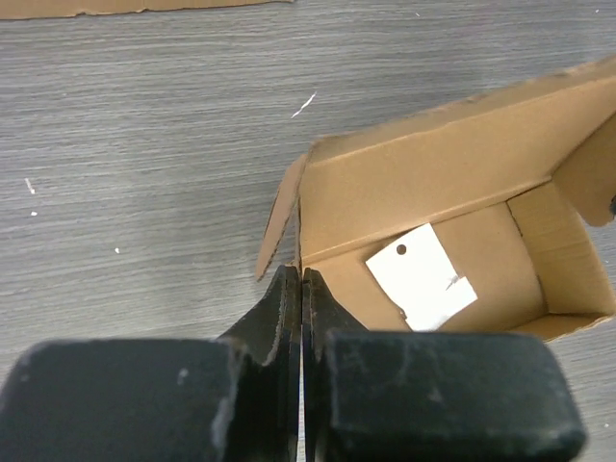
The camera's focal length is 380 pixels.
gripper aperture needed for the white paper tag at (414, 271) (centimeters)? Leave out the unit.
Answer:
4.8
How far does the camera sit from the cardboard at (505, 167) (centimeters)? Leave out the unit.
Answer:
19.3
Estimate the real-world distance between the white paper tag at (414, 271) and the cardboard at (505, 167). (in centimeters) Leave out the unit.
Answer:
9.1
